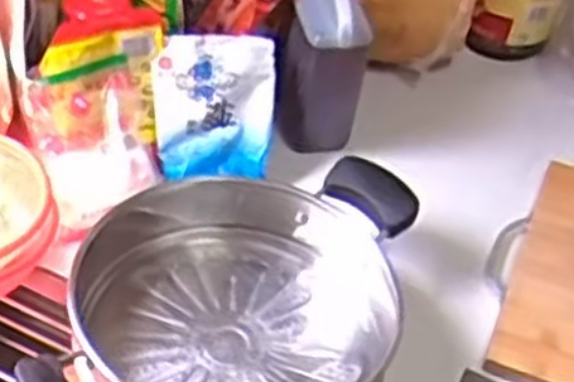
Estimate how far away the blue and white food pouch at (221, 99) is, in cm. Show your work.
Endpoints: (213, 35), (213, 176)
Actual span ≈ 13.5 cm
Apparent span = 176 − 35 = 141 px
Focal length ≈ 990 px
Depth = focal length × actual span ÷ apparent span = 990 × 13.5 ÷ 141 = 94.8 cm
